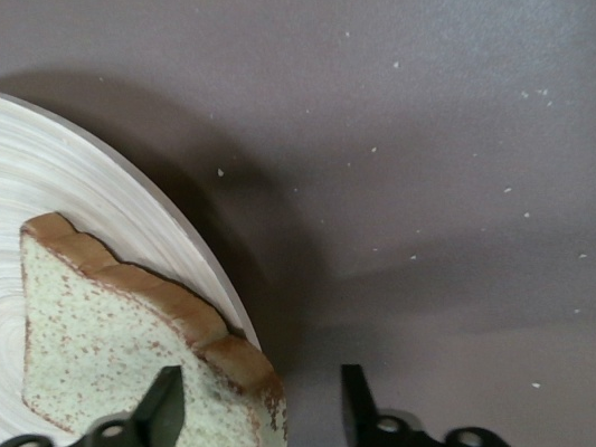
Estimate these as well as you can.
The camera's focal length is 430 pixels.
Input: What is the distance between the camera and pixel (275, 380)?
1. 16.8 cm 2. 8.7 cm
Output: 1
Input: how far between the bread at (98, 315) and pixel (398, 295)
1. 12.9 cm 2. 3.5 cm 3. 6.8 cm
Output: 1
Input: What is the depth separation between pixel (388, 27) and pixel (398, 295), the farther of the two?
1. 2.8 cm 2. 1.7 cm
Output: 1
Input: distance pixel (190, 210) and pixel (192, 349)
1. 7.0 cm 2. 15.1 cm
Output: 1
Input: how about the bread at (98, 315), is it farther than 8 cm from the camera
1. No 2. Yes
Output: 2
